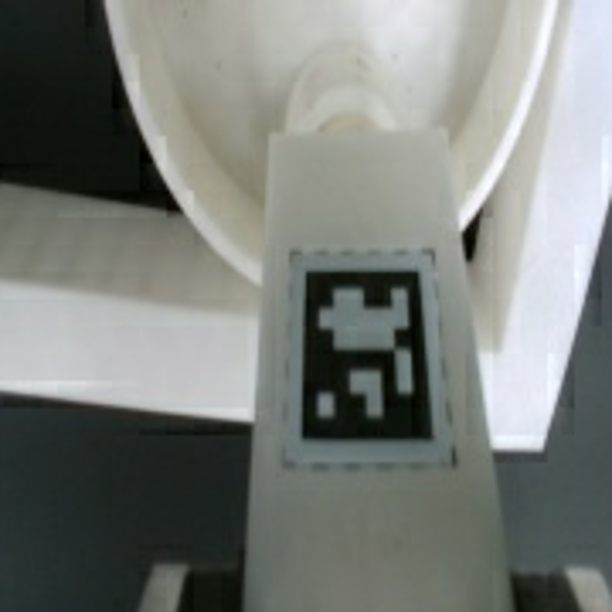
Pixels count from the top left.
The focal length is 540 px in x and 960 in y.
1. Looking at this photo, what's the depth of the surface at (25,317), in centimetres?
~14.4 centimetres
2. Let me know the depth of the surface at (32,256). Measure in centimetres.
~14.4 centimetres
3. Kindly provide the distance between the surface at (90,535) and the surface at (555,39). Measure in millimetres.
~182 millimetres
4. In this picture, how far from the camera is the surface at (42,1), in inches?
~5.8 inches
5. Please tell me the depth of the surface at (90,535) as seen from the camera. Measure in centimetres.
~20.6 centimetres
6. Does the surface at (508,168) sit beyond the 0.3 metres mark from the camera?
no
